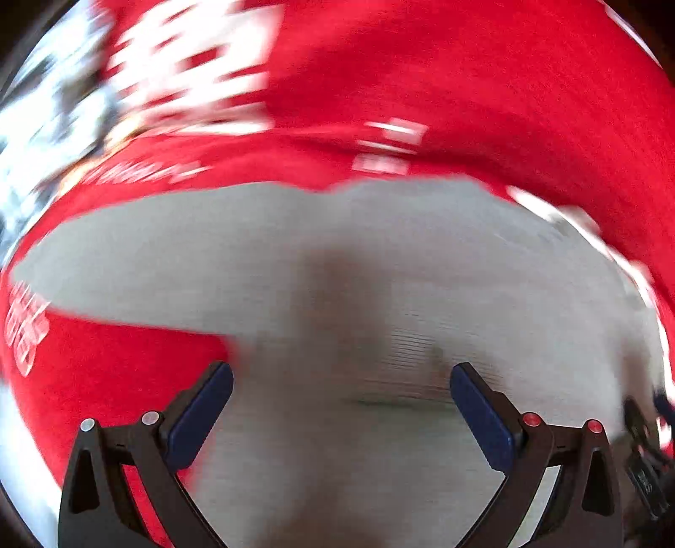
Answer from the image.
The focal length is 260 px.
**What's the range from the camera to the spot at pixel x=417, y=106? A rough figure will do. Say it as you would aloud.**
Two hundred one millimetres

**Is the separation between the spot at pixel x=354, y=152 and the camera under 500 millimetres? Write 1 for yes and 0 for no.**
1

**If I drew a straight line from the spot at pixel x=178, y=180 to the spot at pixel x=354, y=152, how long would it be? A rough figure will do. Say it as you would aloud.**
One hundred ninety-seven millimetres

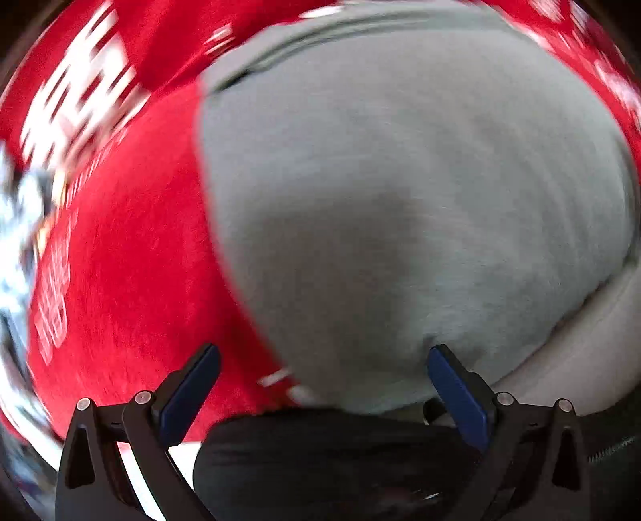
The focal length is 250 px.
**What's the range from the camera to the spot at pixel x=438, y=147? A rough figure will do. Say it as you would aloud.**
One hundred twenty millimetres

**Is the separation between the spot at pixel x=128, y=155 and the camera under 99 millimetres? Write 1 for yes and 0 for no.**
0

**If I drew a straight line from the spot at pixel x=438, y=147 to the spot at pixel x=189, y=350, how long would it be? A rough figure will do. Say it as you would aloud.**
One hundred ninety-two millimetres

